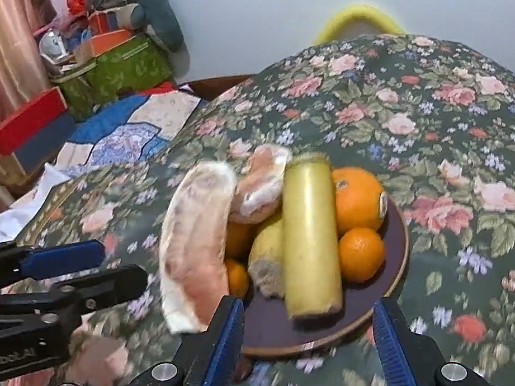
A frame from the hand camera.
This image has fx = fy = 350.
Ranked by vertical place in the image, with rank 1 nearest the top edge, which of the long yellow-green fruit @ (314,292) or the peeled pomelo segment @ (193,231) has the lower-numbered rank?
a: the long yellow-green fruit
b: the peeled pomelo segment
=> b
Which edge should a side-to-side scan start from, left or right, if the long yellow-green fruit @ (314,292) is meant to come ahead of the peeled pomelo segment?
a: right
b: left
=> a
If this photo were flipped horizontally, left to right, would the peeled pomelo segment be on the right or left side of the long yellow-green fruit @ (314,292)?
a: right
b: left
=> a
